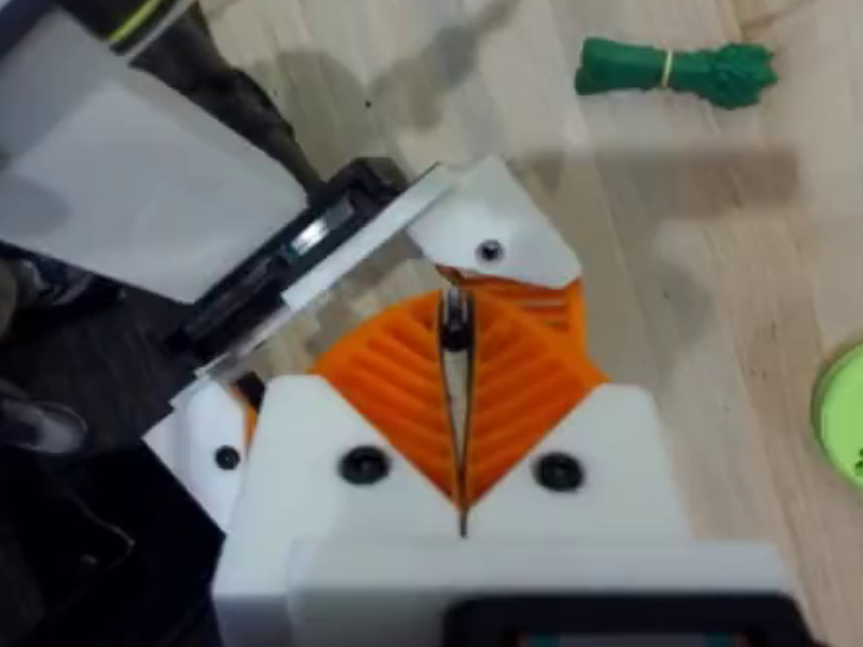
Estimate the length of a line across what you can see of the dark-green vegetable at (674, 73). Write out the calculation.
Physical size ≈ 10.1 cm
Edge pixels: (576, 70), (776, 78)
Size in pixels = √((776 - 576)² + (78 - 70)²) = 200 px
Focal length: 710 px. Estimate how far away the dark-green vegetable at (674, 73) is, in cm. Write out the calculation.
Distance = focal length × physical size / size in pixels = 710 × 10.1 / 200 = 35.9 cm
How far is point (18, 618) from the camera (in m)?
1.431
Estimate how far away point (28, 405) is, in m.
1.410
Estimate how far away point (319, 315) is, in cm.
45.2
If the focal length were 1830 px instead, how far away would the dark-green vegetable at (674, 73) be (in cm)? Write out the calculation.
Distance = focal length × physical size / size in pixels = 1830 × 10.1 / 200 = 92.4 cm
